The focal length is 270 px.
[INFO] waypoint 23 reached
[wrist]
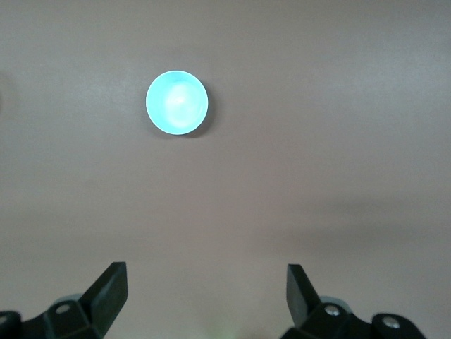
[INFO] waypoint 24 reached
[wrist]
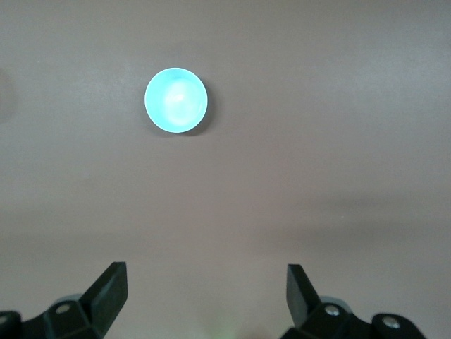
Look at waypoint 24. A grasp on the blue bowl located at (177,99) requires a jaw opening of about 12 cm.
